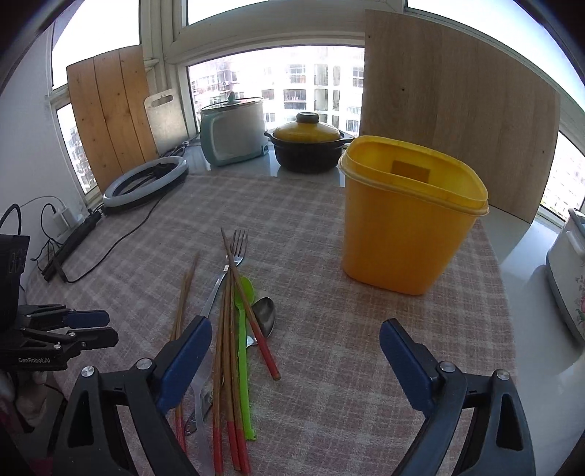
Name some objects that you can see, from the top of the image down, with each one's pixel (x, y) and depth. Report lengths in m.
1. white cutting board: [163, 110]; 0.548 m
2. black pot: [304, 157]; 0.425 m
3. white ring light: [111, 201]; 0.379 m
4. yellow plastic container: [410, 208]; 0.159 m
5. silver metal fork: [238, 246]; 0.308 m
6. silver metal spoon: [264, 309]; 0.224 m
7. wooden chopstick: [226, 313]; 0.224 m
8. wooden chopstick: [176, 331]; 0.212 m
9. wooden chopstick: [262, 344]; 0.198 m
10. wooden chopstick: [216, 408]; 0.158 m
11. green plastic spoon: [249, 434]; 0.144 m
12. wooden chopstick: [241, 444]; 0.134 m

